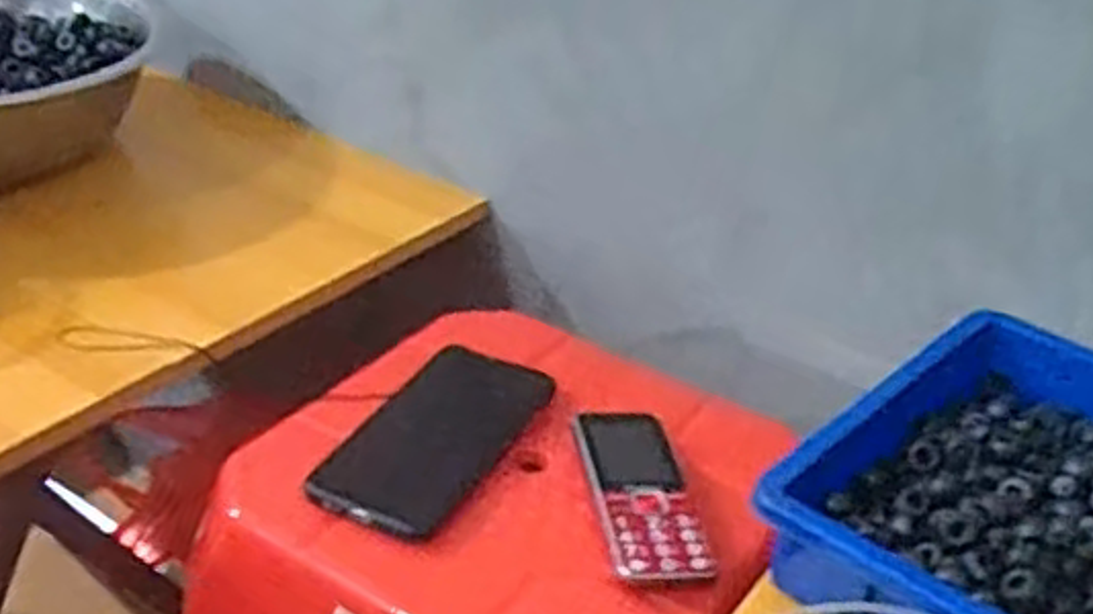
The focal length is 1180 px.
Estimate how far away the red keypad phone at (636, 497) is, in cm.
62.8
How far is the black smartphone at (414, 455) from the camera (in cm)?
65.4
